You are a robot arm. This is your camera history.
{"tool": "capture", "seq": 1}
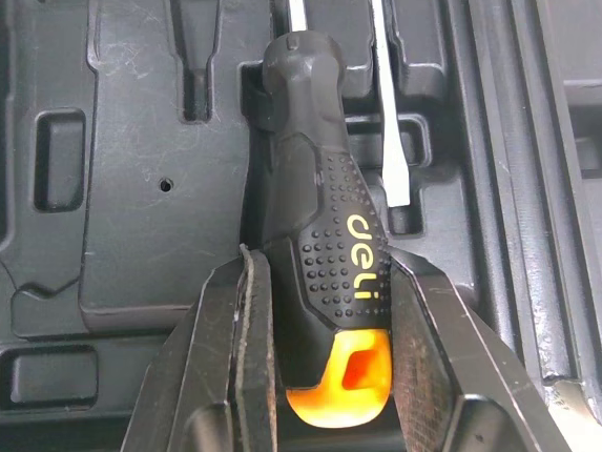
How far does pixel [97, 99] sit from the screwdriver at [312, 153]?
About 2.6 in.
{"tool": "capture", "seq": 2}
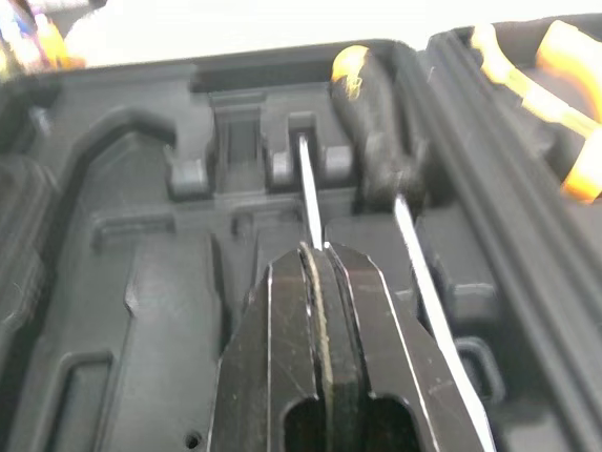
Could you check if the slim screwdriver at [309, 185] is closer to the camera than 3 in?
No.
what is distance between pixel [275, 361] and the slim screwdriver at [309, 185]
About 3.4 in.
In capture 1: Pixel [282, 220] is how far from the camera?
About 3.2 in.
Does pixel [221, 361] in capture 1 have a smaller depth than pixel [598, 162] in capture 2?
Yes.
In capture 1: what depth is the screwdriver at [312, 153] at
About 3.3 in.
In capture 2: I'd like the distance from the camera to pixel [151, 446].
About 3.5 in.
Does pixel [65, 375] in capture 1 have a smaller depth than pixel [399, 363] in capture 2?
No.
